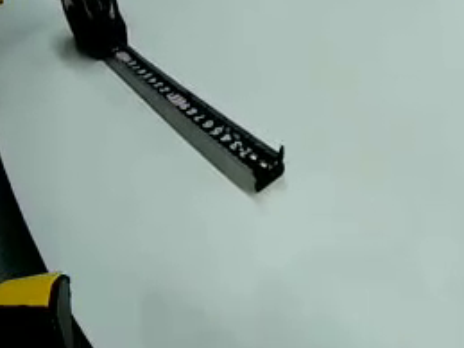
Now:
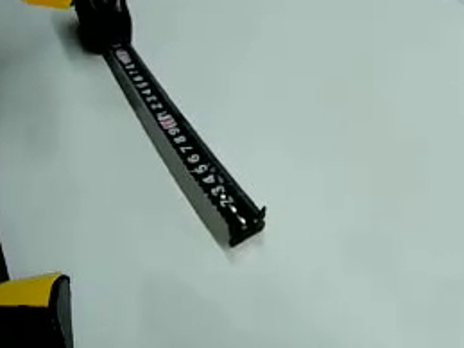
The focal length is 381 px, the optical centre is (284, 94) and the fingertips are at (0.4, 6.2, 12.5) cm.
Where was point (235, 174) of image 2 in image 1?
[249, 129]
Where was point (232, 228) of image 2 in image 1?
[256, 172]
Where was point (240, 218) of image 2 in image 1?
[261, 163]
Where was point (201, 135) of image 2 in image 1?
[211, 104]
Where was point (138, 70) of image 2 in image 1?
[141, 65]
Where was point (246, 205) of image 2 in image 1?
[264, 151]
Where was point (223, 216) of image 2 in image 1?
[245, 164]
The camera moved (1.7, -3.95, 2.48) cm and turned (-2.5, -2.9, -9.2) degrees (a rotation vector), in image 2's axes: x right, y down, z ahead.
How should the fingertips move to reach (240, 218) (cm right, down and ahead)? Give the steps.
Match in image 1: (261, 163)
Lens distortion: small
Corrected for the turn = (261, 163) rotated by (2.5, 2.9, 9.2) degrees = (271, 143)
Disparity in y = 143 − 218 = -75 px
Pixels from centre = 143 − 94 = 49 px
Depth = (focal length × move down − pixels from centre × move ahead) / disparity = (381 × (-3.95) − 49 × 2.48) / (-75) = (-1504.95 − 121.52) / (-75) = -1626.47 / (-75) = 21.7 cm
Right of the camera ≈ -2.6 cm
Down from the camera ≈ 7.3 cm
From the fingertips = (right, down, depth) − fingertips = (-2.6, 7.3, 21.7) − (0.4, 6.2, 12.5) = (-3.0, 1.1, 9.2) cm
Between the fingers? no
